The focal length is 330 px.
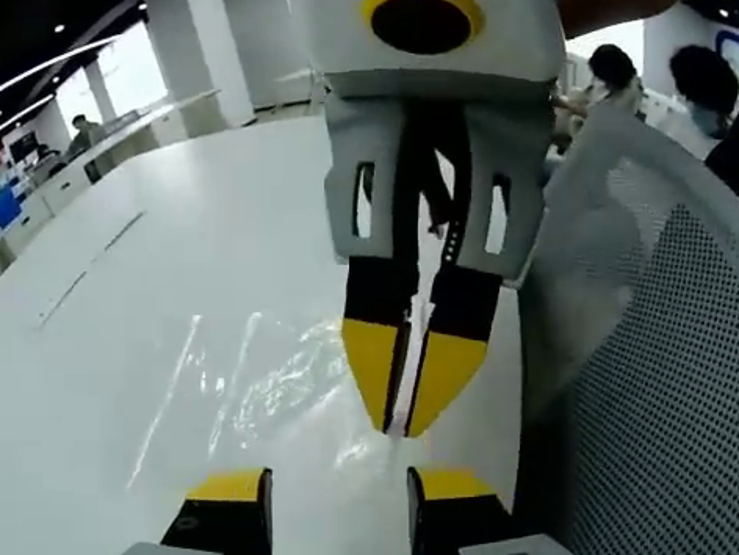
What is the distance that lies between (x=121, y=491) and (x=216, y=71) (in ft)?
15.93

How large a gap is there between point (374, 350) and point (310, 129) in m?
0.68

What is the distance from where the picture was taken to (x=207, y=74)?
3454 mm

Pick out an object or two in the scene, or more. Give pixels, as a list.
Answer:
- white table (58,457)
- clear resealable bag (270,386)

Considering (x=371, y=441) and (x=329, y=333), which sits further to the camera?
(x=329, y=333)

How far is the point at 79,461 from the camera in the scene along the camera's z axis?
6.31 inches

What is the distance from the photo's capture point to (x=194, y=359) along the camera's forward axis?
237 millimetres

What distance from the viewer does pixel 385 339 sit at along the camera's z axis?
12.0cm

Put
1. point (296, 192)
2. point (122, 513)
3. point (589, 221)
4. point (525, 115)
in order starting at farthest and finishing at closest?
point (296, 192)
point (589, 221)
point (122, 513)
point (525, 115)

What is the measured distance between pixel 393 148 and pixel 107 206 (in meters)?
0.79

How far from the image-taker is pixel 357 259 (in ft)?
0.40

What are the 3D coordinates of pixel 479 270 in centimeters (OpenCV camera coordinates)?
(3.8, -0.3, 10.9)

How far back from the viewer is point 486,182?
10.6 centimetres

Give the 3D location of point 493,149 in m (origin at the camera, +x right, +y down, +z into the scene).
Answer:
(0.043, -0.044, 0.103)

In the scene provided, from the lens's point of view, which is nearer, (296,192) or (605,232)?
(605,232)

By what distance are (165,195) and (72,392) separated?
43.0 centimetres

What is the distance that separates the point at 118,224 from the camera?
0.48m

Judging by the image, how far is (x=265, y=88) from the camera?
4423 mm
